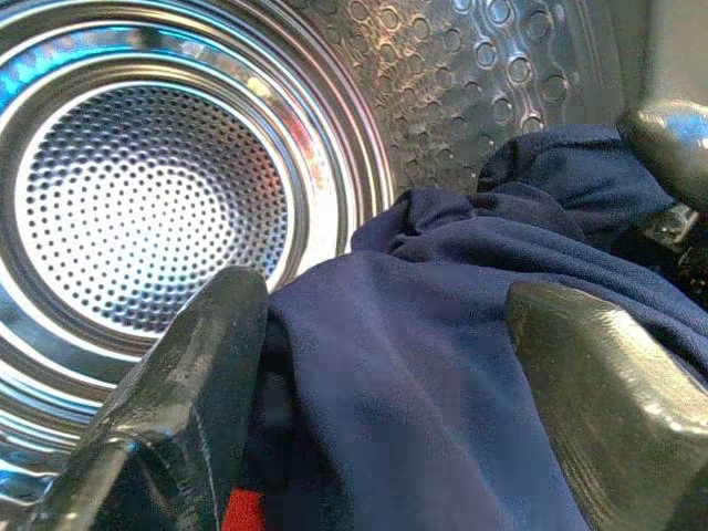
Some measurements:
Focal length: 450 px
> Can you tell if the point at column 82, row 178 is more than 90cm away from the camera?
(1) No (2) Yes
1
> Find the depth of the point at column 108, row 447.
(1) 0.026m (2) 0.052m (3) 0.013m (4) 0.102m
2
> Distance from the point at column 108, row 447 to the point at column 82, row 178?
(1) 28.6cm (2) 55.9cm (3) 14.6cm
2
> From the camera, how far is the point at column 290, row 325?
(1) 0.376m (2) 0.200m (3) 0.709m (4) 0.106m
4
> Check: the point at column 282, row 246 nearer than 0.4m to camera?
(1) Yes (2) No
2
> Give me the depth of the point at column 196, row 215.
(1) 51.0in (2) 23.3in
2
